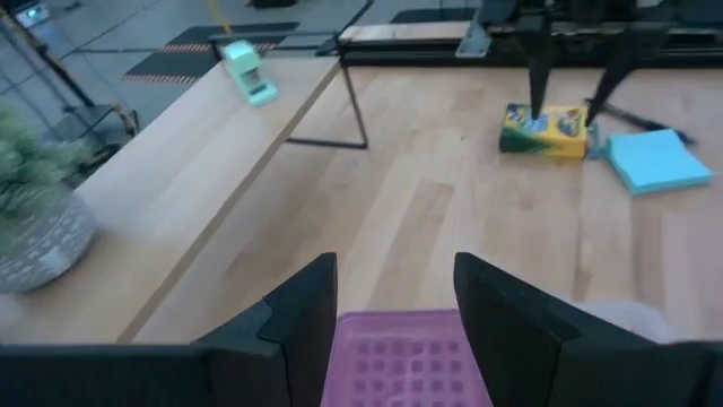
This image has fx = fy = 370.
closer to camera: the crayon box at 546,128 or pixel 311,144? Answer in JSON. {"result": "crayon box at 546,128"}
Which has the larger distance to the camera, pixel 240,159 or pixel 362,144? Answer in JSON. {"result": "pixel 362,144"}
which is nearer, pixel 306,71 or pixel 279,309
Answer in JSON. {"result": "pixel 279,309"}
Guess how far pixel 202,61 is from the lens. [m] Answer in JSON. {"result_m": 2.868}
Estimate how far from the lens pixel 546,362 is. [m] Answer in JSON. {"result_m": 0.062}
